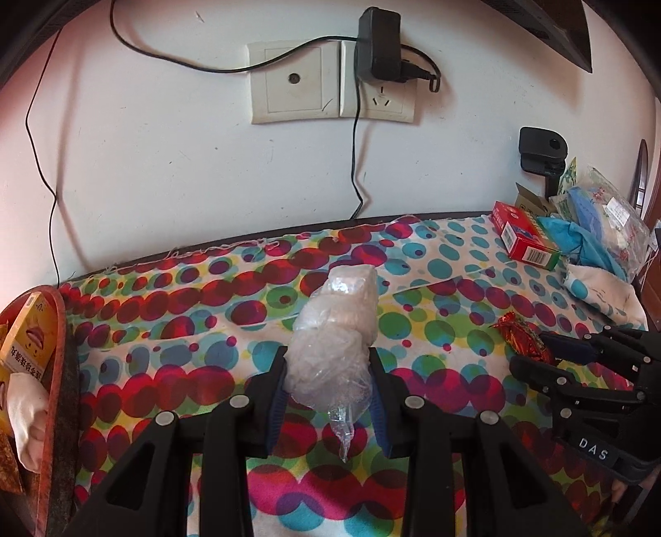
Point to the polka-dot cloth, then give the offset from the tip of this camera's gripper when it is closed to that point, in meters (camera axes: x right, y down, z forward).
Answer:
(186, 321), offset (-0.109, -0.007, 0.045)

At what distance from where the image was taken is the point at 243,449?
2.36 inches

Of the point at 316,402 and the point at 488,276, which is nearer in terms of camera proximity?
the point at 316,402

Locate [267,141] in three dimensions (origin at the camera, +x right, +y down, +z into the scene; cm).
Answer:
(-5.7, -13.7, 21.0)

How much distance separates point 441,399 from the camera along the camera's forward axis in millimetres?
134

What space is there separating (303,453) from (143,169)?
273 mm

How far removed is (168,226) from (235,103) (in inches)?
5.73

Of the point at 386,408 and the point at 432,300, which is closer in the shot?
the point at 386,408

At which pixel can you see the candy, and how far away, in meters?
(522, 336), 0.150 meters

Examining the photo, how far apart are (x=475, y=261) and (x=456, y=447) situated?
0.723ft

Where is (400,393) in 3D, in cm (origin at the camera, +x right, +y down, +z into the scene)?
(2.5, 3.7, 8.0)

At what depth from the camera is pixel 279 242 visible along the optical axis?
0.807 feet

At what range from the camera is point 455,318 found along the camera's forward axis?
7.10 inches

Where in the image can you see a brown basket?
[58,372]

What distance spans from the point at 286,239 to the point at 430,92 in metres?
0.233

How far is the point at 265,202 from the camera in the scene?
0.253 meters

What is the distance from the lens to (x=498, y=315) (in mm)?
181

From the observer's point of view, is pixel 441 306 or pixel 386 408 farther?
pixel 441 306

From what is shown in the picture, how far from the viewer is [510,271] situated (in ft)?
0.729

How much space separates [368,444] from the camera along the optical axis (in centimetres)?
11.7
